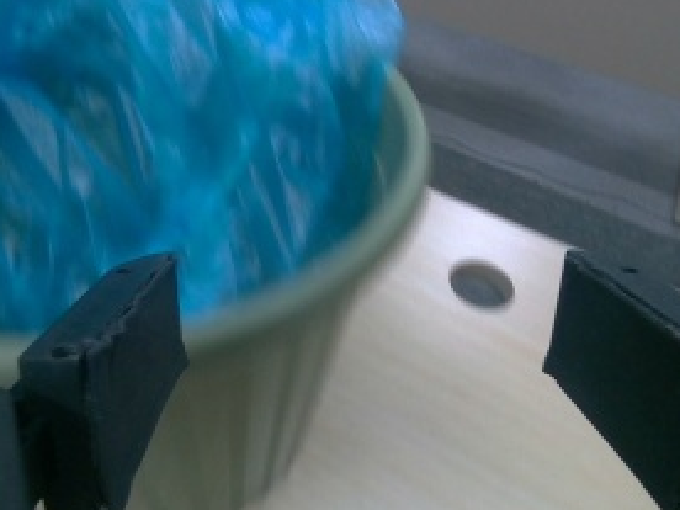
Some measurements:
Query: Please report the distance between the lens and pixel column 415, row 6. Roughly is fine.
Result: About 60 inches
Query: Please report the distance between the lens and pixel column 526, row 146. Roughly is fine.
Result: About 68 inches
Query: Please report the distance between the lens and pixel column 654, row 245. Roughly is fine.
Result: About 57 inches
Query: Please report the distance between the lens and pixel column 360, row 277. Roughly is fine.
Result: About 7 inches
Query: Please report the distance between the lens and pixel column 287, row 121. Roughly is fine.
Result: About 7 inches
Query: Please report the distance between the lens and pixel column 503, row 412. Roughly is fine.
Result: About 13 inches
